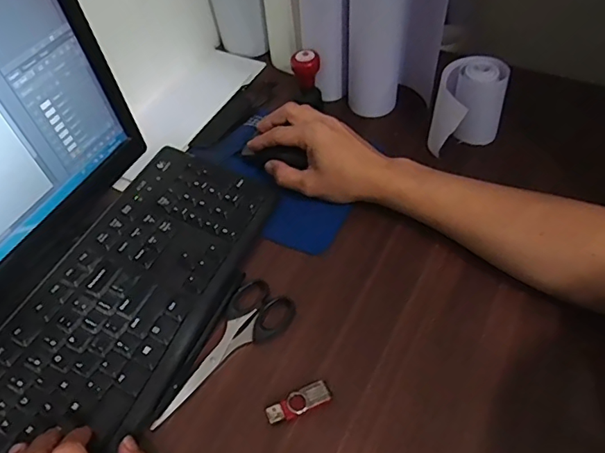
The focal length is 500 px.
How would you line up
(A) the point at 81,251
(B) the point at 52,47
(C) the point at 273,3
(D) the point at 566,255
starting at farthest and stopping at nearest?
(C) the point at 273,3 > (A) the point at 81,251 > (D) the point at 566,255 > (B) the point at 52,47

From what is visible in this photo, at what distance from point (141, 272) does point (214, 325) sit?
3.47 inches

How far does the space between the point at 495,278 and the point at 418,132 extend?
0.849ft

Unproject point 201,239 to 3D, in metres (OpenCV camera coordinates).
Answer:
(-0.100, 0.013, 0.491)

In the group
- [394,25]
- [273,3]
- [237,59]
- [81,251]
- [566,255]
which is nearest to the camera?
[566,255]

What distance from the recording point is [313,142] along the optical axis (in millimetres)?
509

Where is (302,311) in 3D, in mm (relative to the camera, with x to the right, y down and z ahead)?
(0, 79, 458)

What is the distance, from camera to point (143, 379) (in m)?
0.41

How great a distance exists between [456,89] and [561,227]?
0.694ft

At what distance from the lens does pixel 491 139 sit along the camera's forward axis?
588 mm

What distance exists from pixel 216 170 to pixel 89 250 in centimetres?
15.5

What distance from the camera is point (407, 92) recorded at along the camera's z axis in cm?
64.4

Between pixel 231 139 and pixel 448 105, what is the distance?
0.25 meters

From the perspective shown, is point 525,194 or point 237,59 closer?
point 525,194

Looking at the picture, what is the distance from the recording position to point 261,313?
456 millimetres

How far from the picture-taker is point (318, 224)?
51.7 centimetres

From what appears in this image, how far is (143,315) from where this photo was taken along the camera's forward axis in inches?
17.35

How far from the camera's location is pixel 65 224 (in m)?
0.54

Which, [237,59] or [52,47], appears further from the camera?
[237,59]

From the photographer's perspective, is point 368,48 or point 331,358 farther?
point 368,48

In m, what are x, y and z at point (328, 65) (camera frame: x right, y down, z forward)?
(0.033, -0.201, 0.621)

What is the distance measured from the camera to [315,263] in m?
0.49

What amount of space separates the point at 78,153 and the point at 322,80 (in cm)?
33.0
